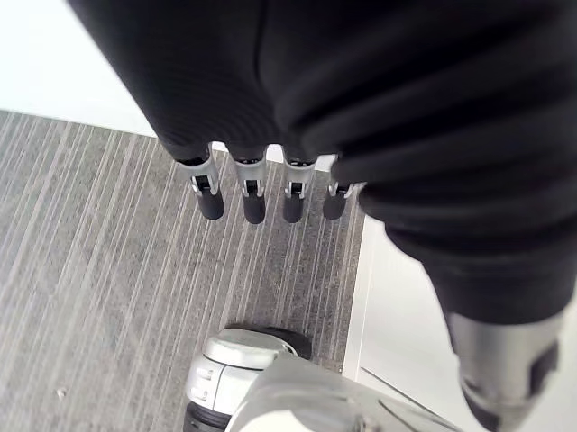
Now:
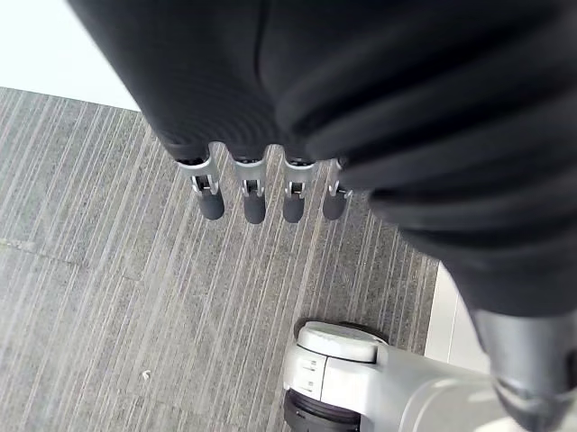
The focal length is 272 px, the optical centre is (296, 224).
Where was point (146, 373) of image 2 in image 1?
[61, 391]
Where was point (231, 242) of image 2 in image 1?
[154, 250]
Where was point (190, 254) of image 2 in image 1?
[110, 264]
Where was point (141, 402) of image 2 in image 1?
[56, 422]
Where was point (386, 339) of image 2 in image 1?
[306, 341]
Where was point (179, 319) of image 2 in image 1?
[98, 332]
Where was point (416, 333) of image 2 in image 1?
[338, 331]
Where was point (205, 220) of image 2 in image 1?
[126, 228]
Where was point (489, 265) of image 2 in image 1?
on the gripper
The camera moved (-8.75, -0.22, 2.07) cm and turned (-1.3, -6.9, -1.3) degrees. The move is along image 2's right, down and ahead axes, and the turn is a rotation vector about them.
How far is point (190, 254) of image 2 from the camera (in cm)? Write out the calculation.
In image 1: (110, 264)
Lens distortion: small
With the camera's turn undone = (110, 264) rotated by (1.3, 6.9, 1.3) degrees = (154, 252)
Disparity in x = 154 − 190 = -36 px
Pixels from centre = 154 − 296 = -142 px
Depth = (focal length × move right − pixels from centre × move ahead) / disparity = (272 × (-8.75) − (-142) × 2.07) / (-36) = (-2380 − (-293.94)) / (-36) = -2086.06 / (-36) = 57.9 cm
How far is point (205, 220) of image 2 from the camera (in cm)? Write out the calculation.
In image 1: (126, 228)
Lens distortion: small
With the camera's turn undone = (126, 228) rotated by (1.3, 6.9, 1.3) degrees = (169, 219)
Disparity in x = 169 − 205 = -36 px
Pixels from centre = 169 − 296 = -127 px
Depth = (focal length × move right − pixels from centre × move ahead) / disparity = (272 × (-8.75) − (-127) × 2.07) / (-36) = (-2380 − (-262.89)) / (-36) = -2117.11 / (-36) = 58.8 cm
